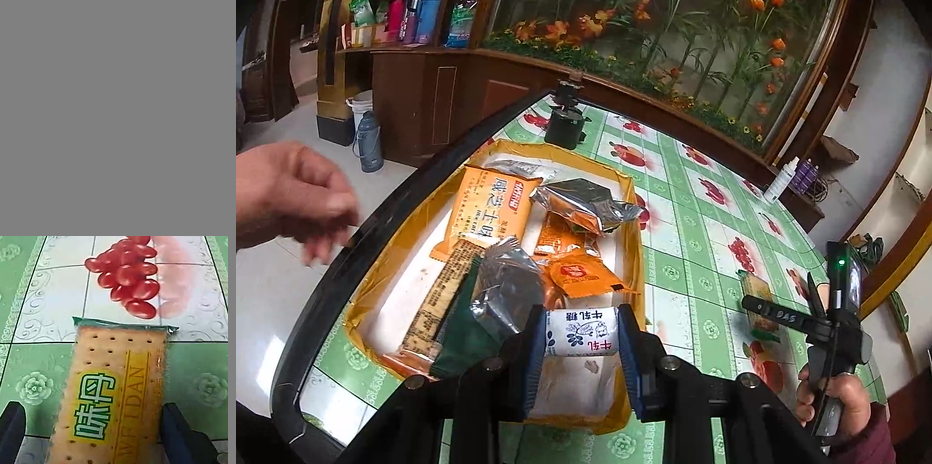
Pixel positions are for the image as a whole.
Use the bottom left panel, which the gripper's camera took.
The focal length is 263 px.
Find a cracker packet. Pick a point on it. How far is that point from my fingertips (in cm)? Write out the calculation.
Where the fingertips would meet: pixel (92, 409), depth ≈ 12.9 cm
Cracker packet: pixel (110, 415), depth ≈ 11.4 cm
Ahead = object depth - fingertip depth = 11.4 - 12.9 = -1.5 cm
Right of the fingertips ≈ 0.8 cm
Down from the fingertips ≈ -0.2 cm
Distance = √(ahead² + right² + down²) = √((-1.5)² + 0.8² + (-0.2)²) = 1.7 cm
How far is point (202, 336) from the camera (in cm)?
14.8
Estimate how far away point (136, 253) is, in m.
0.196
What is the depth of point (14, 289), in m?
0.197
